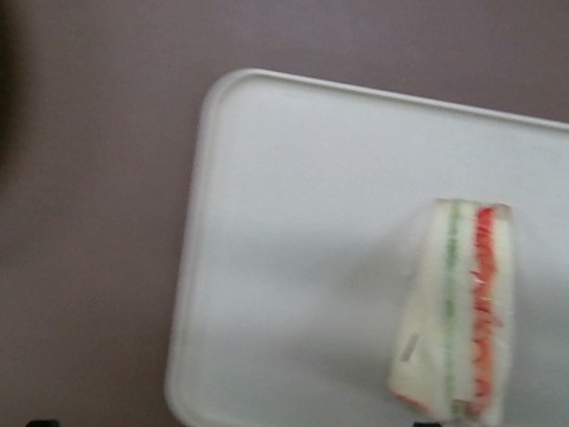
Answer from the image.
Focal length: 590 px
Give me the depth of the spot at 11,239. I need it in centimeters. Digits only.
44.3
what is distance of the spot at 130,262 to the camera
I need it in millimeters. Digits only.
433
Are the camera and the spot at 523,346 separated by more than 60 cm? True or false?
false
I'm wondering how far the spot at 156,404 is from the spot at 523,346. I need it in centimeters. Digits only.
27.2
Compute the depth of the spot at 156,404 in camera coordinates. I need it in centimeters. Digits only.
45.0
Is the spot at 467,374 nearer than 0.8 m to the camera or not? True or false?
true
